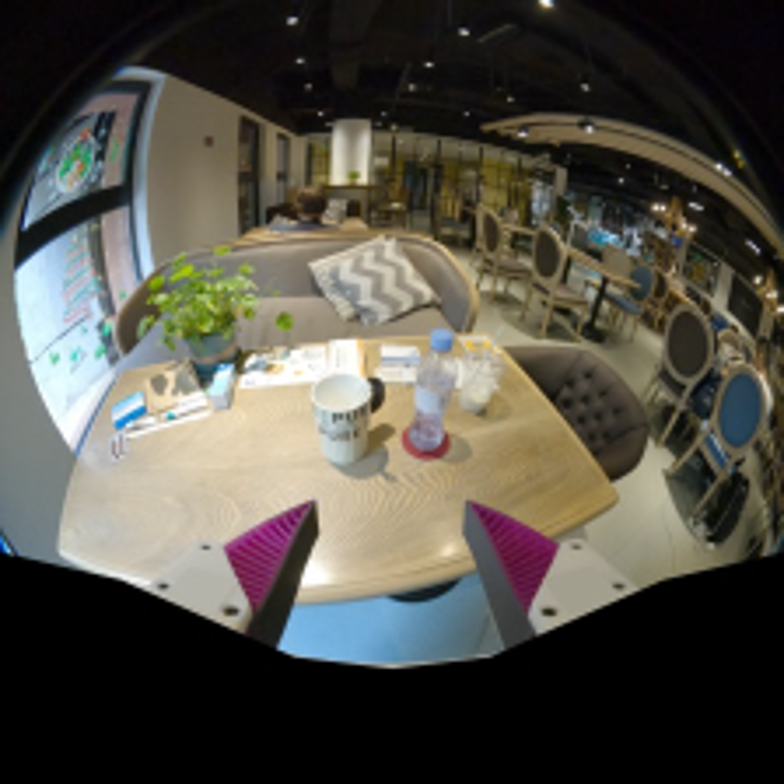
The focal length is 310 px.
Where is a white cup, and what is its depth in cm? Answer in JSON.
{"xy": [344, 435], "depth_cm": 45.0}
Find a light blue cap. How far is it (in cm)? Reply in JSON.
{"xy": [439, 337], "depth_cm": 41.7}
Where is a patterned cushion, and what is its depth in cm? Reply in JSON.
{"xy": [383, 288], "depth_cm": 139.1}
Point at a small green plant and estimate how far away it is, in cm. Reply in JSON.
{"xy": [190, 302], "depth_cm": 53.9}
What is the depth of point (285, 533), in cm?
10.9
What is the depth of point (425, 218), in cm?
573.0
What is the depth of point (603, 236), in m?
5.07
